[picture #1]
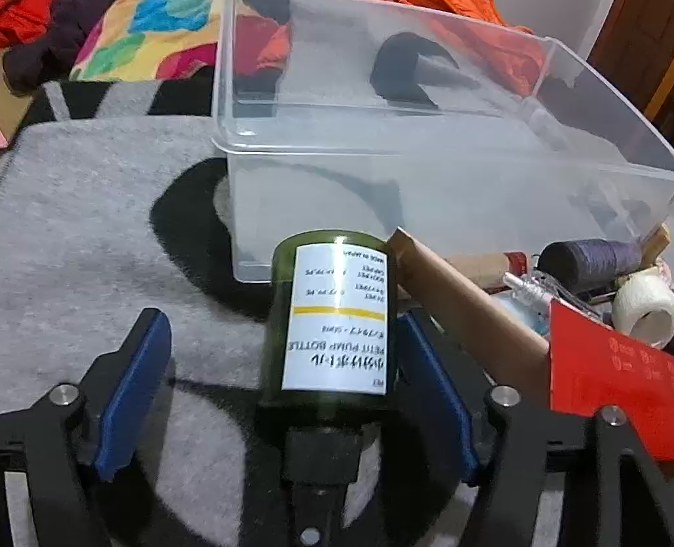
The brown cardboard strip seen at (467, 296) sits 12 cm from the camera.
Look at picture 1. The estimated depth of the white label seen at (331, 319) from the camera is 11 cm.
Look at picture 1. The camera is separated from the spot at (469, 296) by 12 cm.
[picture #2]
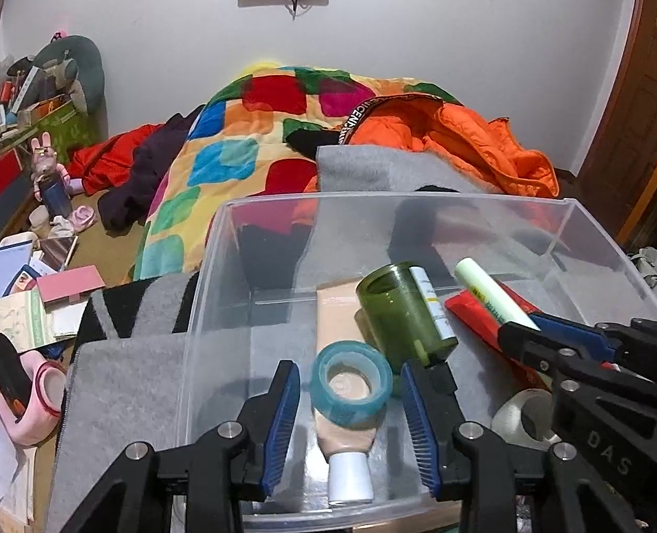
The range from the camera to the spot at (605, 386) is 8 cm.
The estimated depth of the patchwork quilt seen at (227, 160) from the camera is 55 cm.
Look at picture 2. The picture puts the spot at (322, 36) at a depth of 126 cm.
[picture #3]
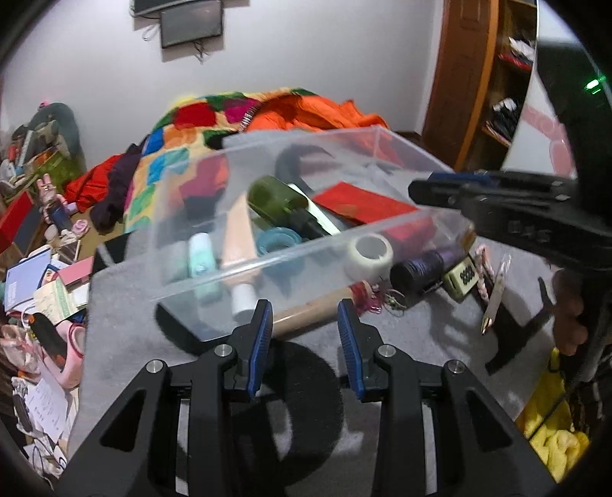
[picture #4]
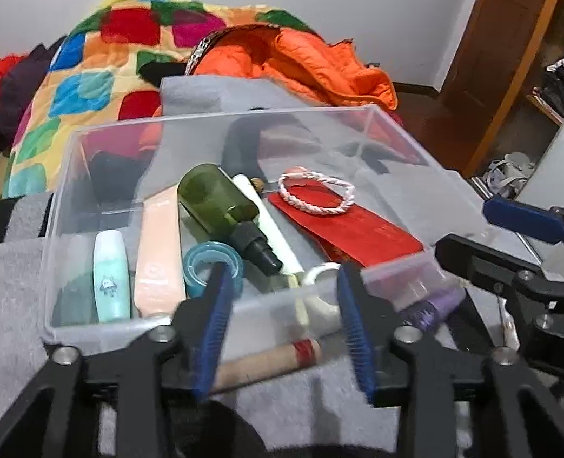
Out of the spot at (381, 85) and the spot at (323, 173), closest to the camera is the spot at (323, 173).
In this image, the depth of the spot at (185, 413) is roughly 16 cm.
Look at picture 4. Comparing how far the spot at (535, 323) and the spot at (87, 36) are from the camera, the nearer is the spot at (535, 323).
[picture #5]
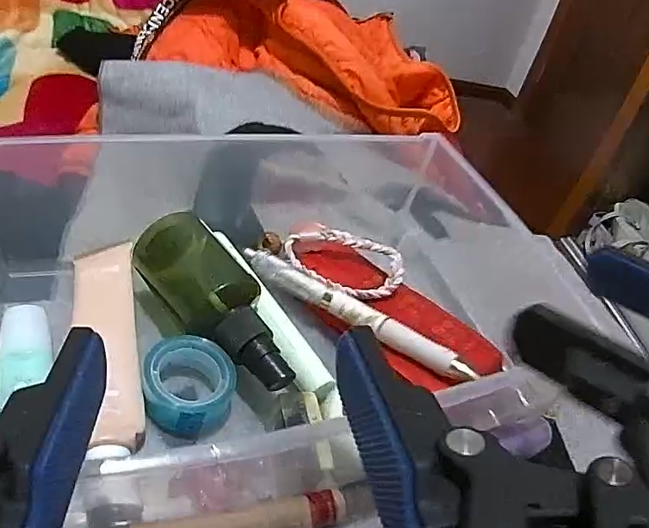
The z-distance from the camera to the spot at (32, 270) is 24 cm.
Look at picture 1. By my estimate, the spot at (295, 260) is 12 cm from the camera.
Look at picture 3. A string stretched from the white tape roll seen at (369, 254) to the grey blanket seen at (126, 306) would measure 21 cm.
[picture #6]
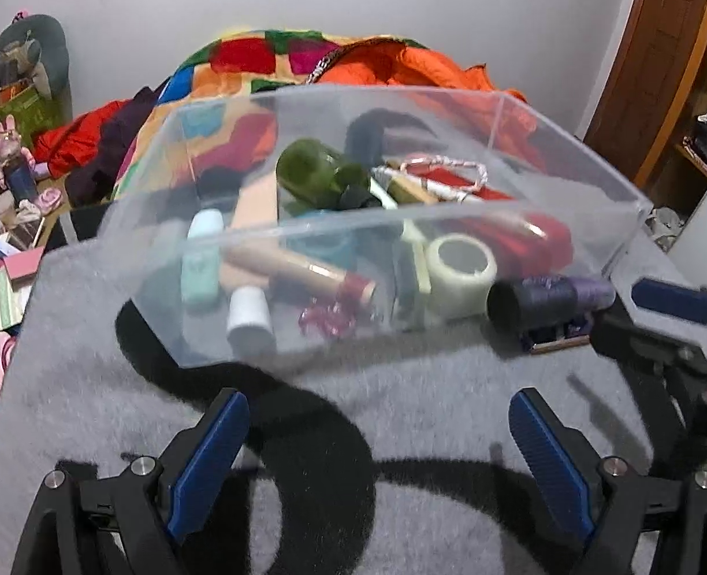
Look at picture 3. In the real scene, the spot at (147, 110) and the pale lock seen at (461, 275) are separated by 181 cm, point to point.
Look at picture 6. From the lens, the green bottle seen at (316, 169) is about 20 cm away.
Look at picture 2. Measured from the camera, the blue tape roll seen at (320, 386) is 14 cm away.
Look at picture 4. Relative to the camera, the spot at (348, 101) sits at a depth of 47 cm.
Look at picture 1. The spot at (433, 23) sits 22 cm from the camera.
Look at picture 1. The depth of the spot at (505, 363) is 13 cm.
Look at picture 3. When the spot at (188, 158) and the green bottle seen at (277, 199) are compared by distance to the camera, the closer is the green bottle seen at (277, 199).
